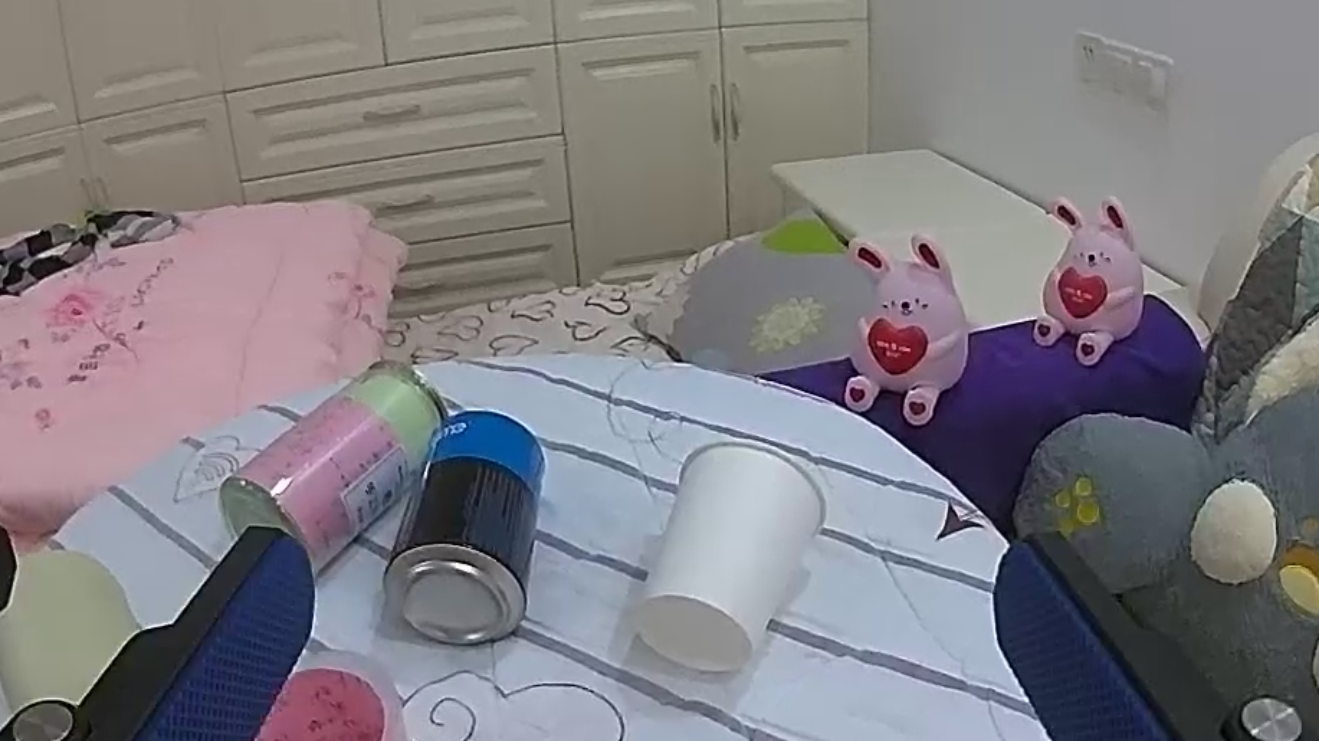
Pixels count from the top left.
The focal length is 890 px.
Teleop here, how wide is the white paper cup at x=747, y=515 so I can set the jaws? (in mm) 61
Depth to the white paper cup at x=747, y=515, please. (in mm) 371
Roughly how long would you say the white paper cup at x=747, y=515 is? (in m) 0.10
